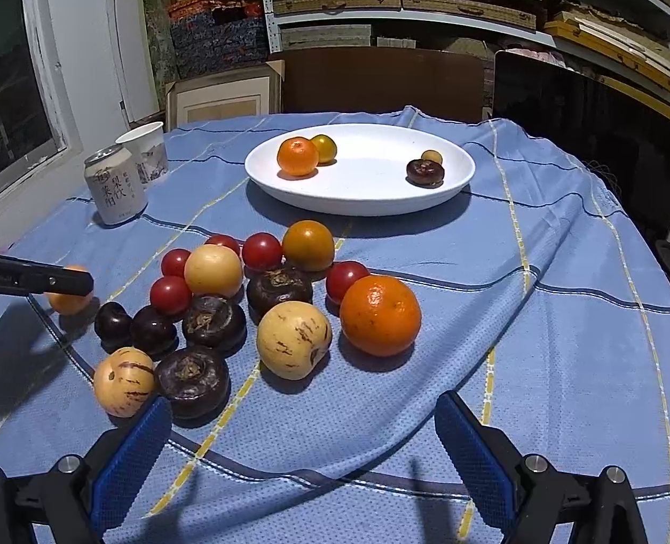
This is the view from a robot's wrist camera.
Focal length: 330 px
distance camera to pixel (72, 346) - 0.191 m
distance from pixel (33, 336) to pixel (485, 68) - 1.464 m
lens-to-pixel (33, 336) distance - 0.197 m
distance from camera to pixel (31, 391) - 0.155 m
nearer the camera, pixel (149, 95) or pixel (306, 492) - pixel (306, 492)
